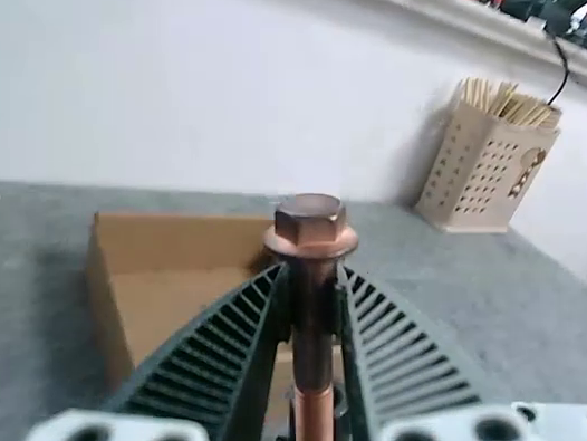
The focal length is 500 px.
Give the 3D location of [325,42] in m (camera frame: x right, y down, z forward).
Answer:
(0.033, -0.184, 0.515)

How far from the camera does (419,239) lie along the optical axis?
2.154 feet

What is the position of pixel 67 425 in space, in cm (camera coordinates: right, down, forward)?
(-3.3, 3.0, 7.7)

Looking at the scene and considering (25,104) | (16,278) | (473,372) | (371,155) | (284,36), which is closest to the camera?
(473,372)

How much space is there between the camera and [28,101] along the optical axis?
0.416 meters

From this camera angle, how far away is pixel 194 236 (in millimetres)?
390

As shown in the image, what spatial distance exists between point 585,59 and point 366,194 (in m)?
0.349

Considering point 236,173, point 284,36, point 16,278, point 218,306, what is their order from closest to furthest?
point 218,306, point 16,278, point 284,36, point 236,173

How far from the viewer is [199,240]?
0.393m

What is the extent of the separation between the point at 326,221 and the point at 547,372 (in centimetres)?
44.6

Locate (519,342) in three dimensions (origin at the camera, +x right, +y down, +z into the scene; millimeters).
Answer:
(227, 122, 504)

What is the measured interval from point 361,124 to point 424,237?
18.2 centimetres

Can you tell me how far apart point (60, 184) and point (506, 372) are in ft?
1.424

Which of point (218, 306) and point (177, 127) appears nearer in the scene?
point (218, 306)

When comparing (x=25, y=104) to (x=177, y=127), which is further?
(x=177, y=127)

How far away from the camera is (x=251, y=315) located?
0.114 metres

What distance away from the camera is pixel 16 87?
0.406 m

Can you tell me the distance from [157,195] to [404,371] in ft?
1.497

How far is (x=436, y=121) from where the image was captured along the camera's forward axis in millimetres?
652

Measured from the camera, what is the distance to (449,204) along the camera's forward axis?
26.06 inches

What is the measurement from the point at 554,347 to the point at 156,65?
1.577 feet

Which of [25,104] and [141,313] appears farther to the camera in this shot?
[25,104]

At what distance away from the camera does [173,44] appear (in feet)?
1.461
